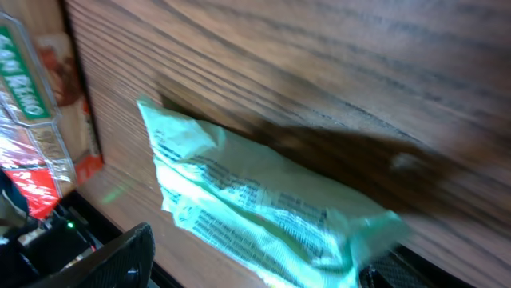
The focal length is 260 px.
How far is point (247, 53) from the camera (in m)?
0.10
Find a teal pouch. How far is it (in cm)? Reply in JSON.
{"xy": [291, 223], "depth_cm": 9.0}
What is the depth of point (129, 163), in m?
0.22
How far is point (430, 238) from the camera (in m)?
0.09
